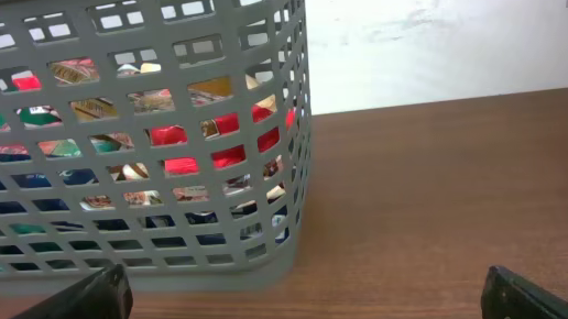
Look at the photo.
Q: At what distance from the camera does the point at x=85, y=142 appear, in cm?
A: 22.6 cm
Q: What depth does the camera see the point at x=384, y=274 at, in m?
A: 0.304 m
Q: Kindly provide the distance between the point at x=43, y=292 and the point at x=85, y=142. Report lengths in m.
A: 0.225 m
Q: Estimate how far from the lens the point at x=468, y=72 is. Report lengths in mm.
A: 556 mm
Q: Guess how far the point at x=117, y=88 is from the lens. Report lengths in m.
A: 0.203 m
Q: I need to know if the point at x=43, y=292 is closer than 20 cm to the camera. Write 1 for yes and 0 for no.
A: 0
